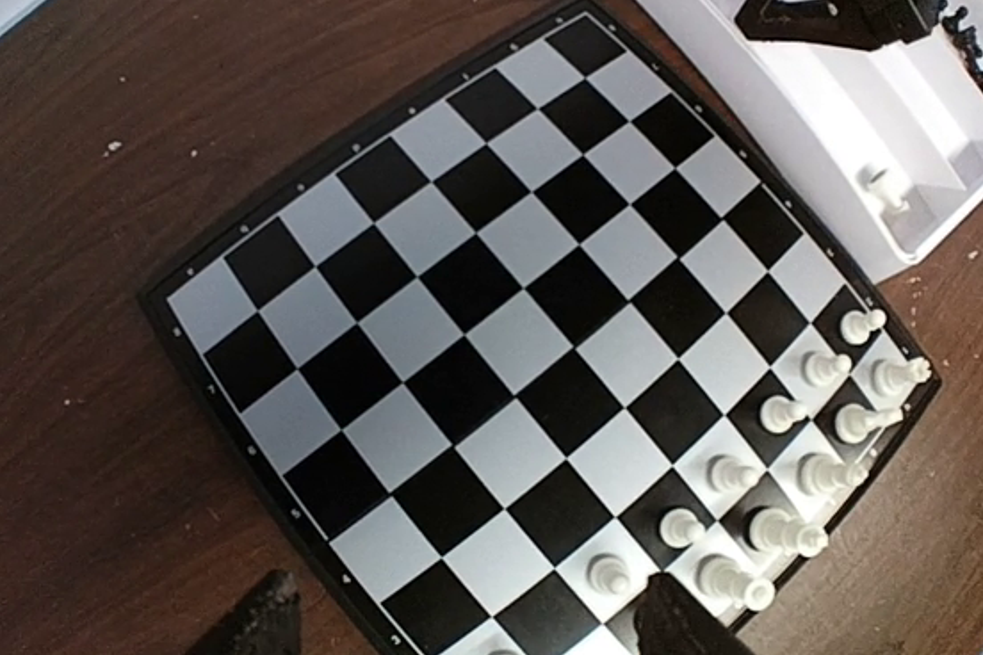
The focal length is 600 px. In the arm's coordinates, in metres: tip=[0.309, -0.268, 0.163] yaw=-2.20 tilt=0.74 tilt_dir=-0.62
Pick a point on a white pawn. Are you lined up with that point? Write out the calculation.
White pawn: at (723, 579)
Going straight down, the gripper lands at: (471, 539)
Offset right in the image ≈ 0.101 m
Offset up in the image ≈ -0.022 m
Image right, in the arm's axes = (cos(yaw), sin(yaw)) = (cos(-2.20), sin(-2.20)) = (-0.589, -0.808)
Image up, in the arm's axes = (-sin(yaw), cos(yaw)) = (0.808, -0.589)
Move = offset right × image right + offset up × image up = 0.101 × (-0.589, -0.808) + (-0.022) × (0.808, -0.589) = (-0.077, -0.069) m
Goal = tip + move = (0.309, -0.268) + (-0.077, -0.069) = (0.232, -0.337) m
Distance to move = √((-0.077)² + (-0.069)²) = 0.103 m
Lined up (within 0.02 m)? 0.103 ≥ 0.02, so no
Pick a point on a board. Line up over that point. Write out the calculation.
Board: at (478, 340)
Going straight down, the gripper lands at: (471, 539)
Offset right in the image ≈ 0.003 m
Offset up in the image ≈ 0.080 m
Image right, in the arm's axes = (cos(yaw), sin(yaw)) = (cos(-2.20), sin(-2.20)) = (-0.589, -0.808)
Image up, in the arm's axes = (-sin(yaw), cos(yaw)) = (0.808, -0.589)
Move = offset right × image right + offset up × image up = 0.003 × (-0.589, -0.808) + 0.080 × (0.808, -0.589) = (0.063, -0.050) m
Goal = tip + move = (0.309, -0.268) + (0.063, -0.050) = (0.372, -0.318) m
Distance to move = √(0.063² + (-0.050)²) = 0.080 m
Lined up before moving (within 0.02 m)? 0.080 ≥ 0.02, so no
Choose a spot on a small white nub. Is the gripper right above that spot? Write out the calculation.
Small white nub: at (782, 412)
Going straight down, the gripper lands at: (471, 539)
Offset right in the image ≈ 0.132 m
Offset up in the image ≈ 0.046 m
Image right, in the arm's axes = (cos(yaw), sin(yaw)) = (cos(-2.20), sin(-2.20)) = (-0.589, -0.808)
Image up, in the arm's axes = (-sin(yaw), cos(yaw)) = (0.808, -0.589)
Move = offset right × image right + offset up × image up = 0.132 × (-0.589, -0.808) + 0.046 × (0.808, -0.589) = (-0.041, -0.134) m
Goal = tip + move = (0.309, -0.268) + (-0.041, -0.134) = (0.268, -0.402) m
Distance to move = √((-0.041)² + (-0.134)²) = 0.140 m
Lined up (within 0.02 m)? 0.140 ≥ 0.02, so no
